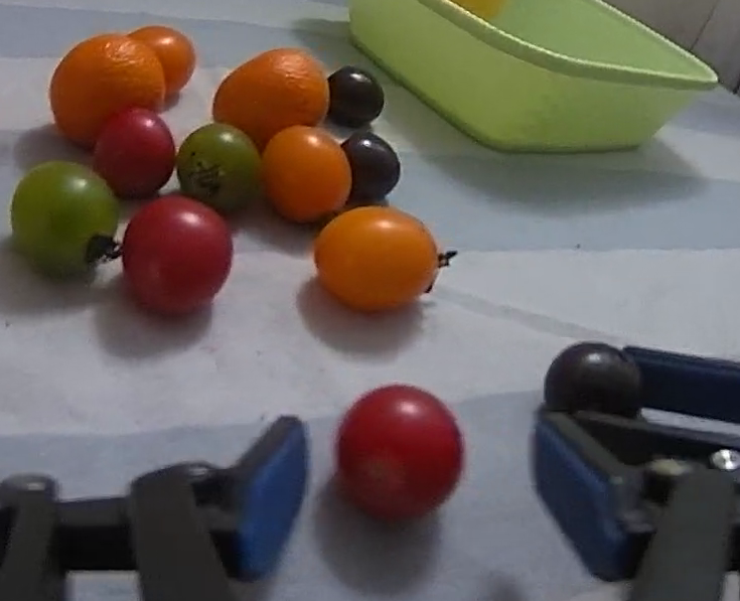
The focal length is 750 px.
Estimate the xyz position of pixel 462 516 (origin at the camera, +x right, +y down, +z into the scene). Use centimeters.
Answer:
(2.2, 5.3, 17.7)

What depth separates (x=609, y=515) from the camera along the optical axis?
0.103 m

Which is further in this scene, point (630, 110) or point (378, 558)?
point (630, 110)

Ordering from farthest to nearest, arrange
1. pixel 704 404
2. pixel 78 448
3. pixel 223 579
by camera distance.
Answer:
pixel 704 404 → pixel 78 448 → pixel 223 579

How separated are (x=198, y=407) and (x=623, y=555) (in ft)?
0.367

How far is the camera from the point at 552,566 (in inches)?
6.81

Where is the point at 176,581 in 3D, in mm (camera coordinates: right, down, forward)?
(-21, 31, 76)

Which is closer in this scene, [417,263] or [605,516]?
[605,516]

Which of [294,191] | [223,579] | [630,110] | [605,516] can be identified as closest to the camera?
[223,579]

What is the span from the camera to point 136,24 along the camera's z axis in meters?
0.326

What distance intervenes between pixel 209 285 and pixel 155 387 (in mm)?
30

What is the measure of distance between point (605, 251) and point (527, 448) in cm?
12.3

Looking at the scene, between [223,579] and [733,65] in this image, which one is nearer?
[223,579]

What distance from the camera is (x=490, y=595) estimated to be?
0.163 metres

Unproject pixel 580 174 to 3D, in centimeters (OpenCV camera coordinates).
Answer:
(9.9, -5.9, 33.9)

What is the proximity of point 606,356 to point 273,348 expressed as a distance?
0.296ft

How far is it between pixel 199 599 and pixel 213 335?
128 millimetres

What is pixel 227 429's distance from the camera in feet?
0.579

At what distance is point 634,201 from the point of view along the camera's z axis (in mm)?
337

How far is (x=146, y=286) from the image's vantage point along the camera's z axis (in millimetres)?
186

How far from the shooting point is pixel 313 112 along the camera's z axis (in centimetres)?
24.9

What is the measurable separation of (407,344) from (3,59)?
7.91 inches

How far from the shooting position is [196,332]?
0.195m
